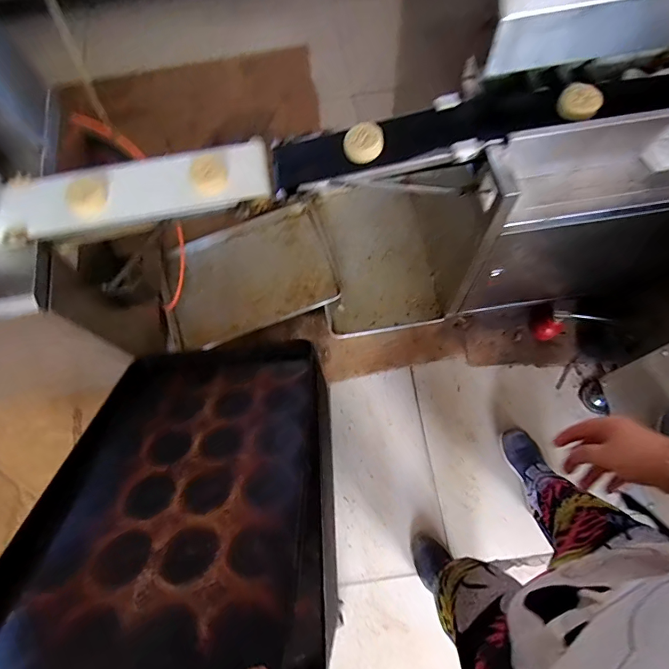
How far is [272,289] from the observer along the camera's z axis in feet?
4.793

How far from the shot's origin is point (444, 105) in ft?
2.666

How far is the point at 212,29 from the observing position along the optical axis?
7.463ft

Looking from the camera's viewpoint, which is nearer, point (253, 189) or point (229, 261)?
point (253, 189)

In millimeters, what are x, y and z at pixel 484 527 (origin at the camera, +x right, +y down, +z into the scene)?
(430, 553, 1191)

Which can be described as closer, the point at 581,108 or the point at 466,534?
the point at 581,108

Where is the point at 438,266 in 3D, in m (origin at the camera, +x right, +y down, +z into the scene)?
(0.341, -0.224, 1.367)

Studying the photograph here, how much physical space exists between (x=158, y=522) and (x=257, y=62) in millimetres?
1741

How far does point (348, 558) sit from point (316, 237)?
102.7 centimetres

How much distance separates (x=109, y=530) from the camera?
582 mm

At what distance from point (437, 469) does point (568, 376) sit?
0.515m

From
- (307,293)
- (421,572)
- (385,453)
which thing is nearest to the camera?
(421,572)

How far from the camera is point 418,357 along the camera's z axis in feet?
4.554

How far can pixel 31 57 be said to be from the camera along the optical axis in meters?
2.065

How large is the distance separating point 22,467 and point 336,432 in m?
1.003

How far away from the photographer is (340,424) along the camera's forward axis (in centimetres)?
130.0

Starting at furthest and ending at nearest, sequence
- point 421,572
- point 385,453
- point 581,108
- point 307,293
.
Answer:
point 307,293 → point 385,453 → point 421,572 → point 581,108

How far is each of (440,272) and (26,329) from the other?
124.2 cm

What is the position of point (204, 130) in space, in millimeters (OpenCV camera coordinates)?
(-574, -898, 1828)

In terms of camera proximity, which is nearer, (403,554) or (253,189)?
(253,189)

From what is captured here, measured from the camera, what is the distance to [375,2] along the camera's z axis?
1.995 m

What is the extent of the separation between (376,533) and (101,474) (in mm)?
812

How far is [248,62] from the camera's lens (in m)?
1.685
